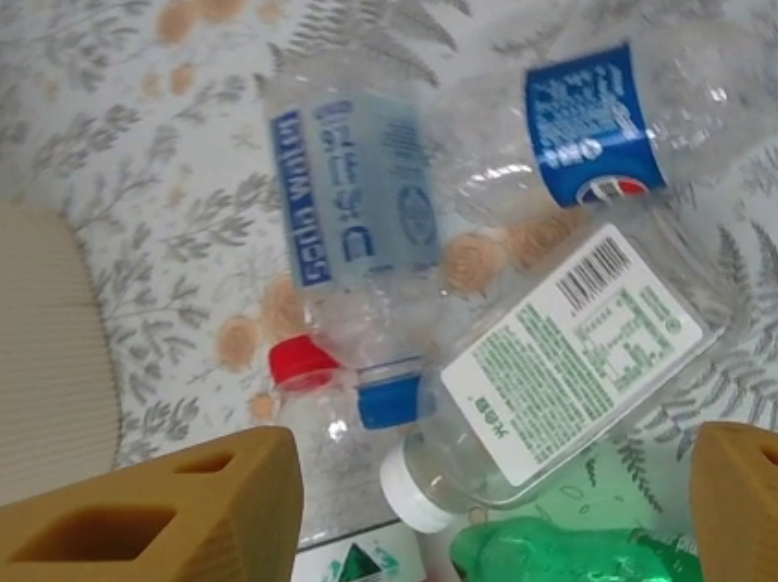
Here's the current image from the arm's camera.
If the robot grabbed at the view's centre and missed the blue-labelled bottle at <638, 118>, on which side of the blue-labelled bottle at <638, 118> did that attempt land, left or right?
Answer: left
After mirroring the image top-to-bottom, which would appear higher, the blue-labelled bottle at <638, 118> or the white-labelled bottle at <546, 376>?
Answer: the white-labelled bottle
